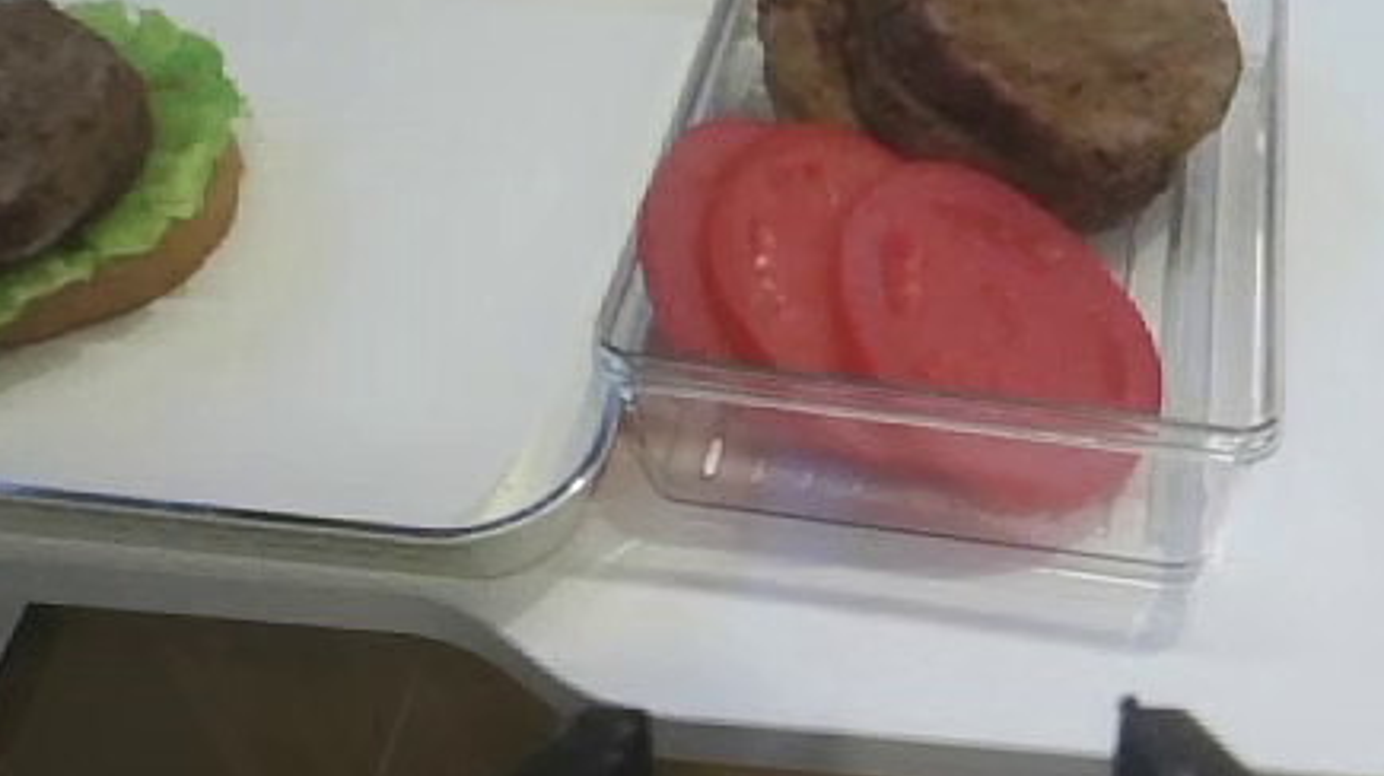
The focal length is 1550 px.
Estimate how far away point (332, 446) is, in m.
0.345
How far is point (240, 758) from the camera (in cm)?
123.0
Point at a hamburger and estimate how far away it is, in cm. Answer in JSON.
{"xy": [46, 151], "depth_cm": 33.8}
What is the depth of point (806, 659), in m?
0.316
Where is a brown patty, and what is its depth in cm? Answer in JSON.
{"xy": [1038, 11], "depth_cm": 37.2}
